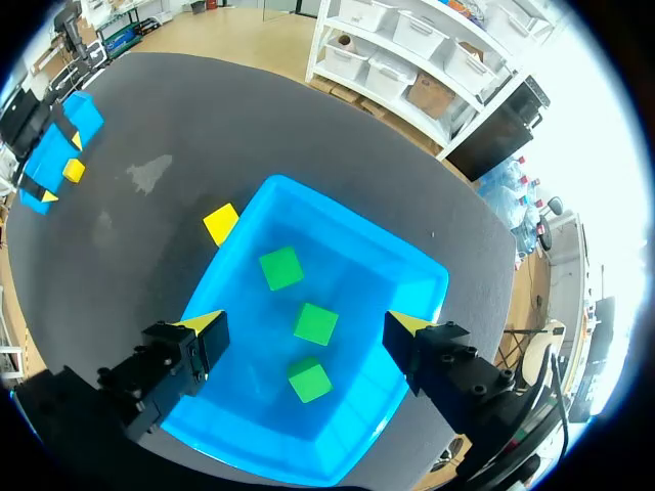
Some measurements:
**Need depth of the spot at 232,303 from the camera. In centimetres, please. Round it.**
Around 18 cm

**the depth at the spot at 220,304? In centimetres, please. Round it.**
Around 18 cm

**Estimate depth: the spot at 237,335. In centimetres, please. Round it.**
Around 18 cm

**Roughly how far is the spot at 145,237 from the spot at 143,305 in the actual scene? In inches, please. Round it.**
Around 3 in

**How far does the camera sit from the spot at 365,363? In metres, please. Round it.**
Around 0.18 m

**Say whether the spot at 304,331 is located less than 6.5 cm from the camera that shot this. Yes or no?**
No

